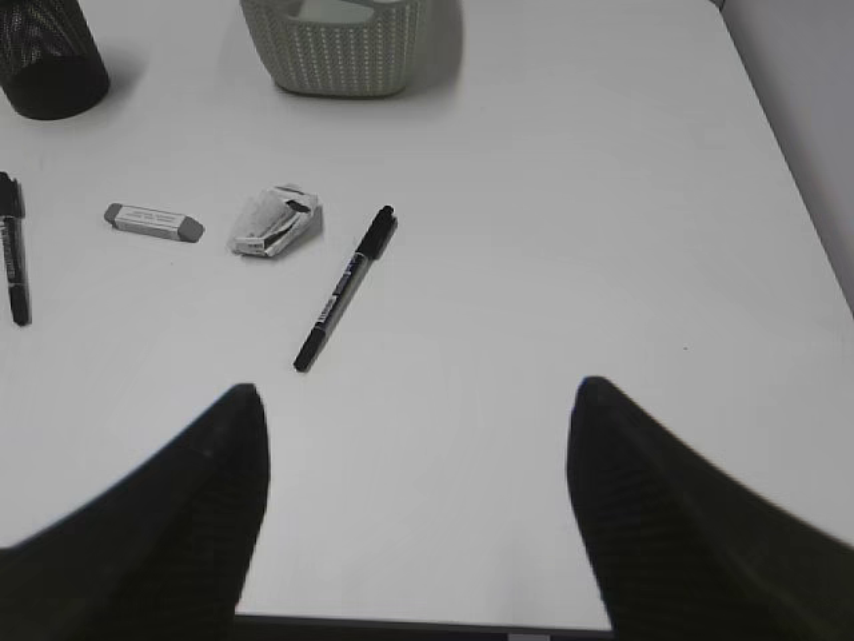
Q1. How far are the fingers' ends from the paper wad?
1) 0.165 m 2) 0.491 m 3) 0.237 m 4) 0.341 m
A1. 4) 0.341 m

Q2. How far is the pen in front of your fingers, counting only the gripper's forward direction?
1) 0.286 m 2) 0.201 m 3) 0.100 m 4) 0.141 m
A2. 1) 0.286 m

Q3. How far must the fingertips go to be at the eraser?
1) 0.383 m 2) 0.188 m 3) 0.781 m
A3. 1) 0.383 m

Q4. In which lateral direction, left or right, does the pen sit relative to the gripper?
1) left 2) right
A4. 1) left

